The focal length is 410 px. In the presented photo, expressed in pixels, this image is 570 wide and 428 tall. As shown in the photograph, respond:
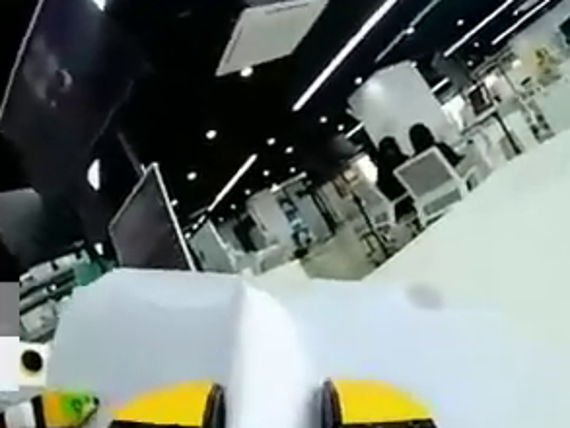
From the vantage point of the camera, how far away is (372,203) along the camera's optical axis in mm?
3905

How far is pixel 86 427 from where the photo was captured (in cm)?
22.4

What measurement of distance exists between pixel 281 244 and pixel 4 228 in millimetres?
4189

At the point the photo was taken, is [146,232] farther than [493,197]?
Yes

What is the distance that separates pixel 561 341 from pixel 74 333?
0.330 meters

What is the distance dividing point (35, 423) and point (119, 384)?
0.092m

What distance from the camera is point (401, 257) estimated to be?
0.722 m

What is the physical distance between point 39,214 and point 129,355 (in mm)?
1579

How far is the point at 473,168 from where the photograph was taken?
3085 millimetres

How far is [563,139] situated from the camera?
74.6 centimetres

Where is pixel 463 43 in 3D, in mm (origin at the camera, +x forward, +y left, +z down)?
(5664, -2867, -2667)

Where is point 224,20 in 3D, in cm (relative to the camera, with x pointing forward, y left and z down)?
(329.9, 52.3, -170.4)

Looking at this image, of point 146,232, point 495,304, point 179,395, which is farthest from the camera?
point 146,232

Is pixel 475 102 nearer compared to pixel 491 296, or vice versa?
pixel 491 296

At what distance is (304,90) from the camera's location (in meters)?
5.276

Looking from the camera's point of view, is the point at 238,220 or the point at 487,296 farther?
the point at 238,220

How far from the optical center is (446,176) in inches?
114.14

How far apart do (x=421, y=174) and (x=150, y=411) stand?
316.7 cm

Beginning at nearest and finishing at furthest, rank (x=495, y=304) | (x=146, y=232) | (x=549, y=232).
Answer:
(x=495, y=304), (x=549, y=232), (x=146, y=232)

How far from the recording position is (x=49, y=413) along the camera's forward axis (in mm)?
224

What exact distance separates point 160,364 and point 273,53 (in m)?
3.887

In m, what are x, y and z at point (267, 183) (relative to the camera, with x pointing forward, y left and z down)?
(5.476, 0.234, -0.403)

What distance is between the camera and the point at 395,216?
11.472 ft
